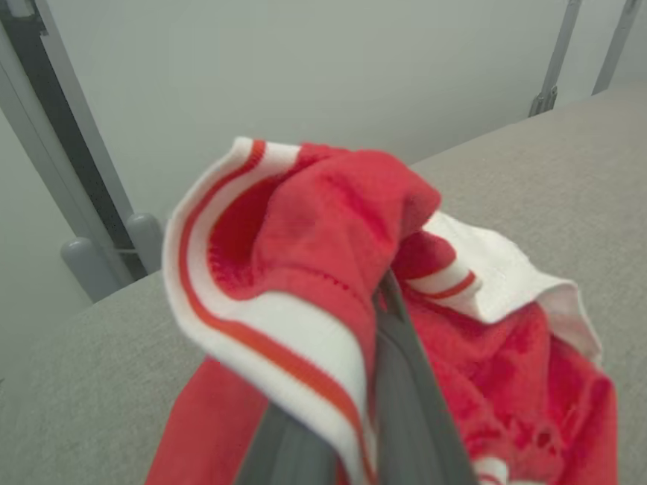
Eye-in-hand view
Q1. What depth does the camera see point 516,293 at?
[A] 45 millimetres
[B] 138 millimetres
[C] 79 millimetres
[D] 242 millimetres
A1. B

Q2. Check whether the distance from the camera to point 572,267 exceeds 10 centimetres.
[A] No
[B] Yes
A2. B

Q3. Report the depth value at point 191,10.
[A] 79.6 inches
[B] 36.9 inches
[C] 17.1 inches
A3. C

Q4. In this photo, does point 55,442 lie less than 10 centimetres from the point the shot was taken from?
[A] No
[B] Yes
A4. A

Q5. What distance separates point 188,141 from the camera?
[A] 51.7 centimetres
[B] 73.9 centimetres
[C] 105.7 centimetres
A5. A

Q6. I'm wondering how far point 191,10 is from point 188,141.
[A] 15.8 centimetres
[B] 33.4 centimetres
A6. A

